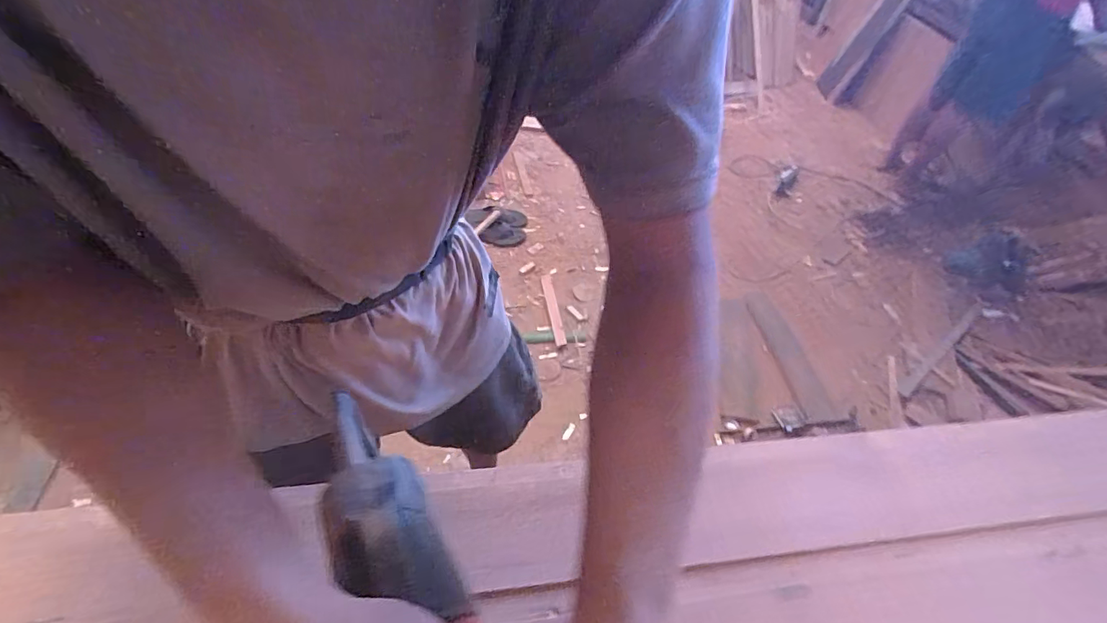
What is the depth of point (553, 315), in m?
1.804
